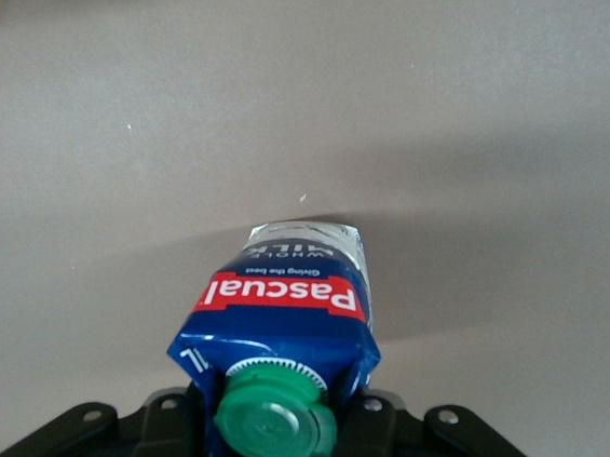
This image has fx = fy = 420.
Along the viewing direction, how far away is the surface at (9, 297), in centimetres?
Answer: 31.9
I'm trying to figure out if the surface at (471, 67) or the surface at (48, 427) is closer to the camera. Which?
Answer: surface at (48, 427)
How much distance lies between the surface at (471, 67) and the surface at (9, 297), point to point, in centimetres?
Answer: 37.8
What distance is the surface at (567, 273) from the camera at, in centimetres?
Answer: 31.2
the depth at the surface at (262, 236), in centimetres?
Answer: 22.6
How far does the camera sit from the surface at (218, 366), in centimetres?
Answer: 12.5
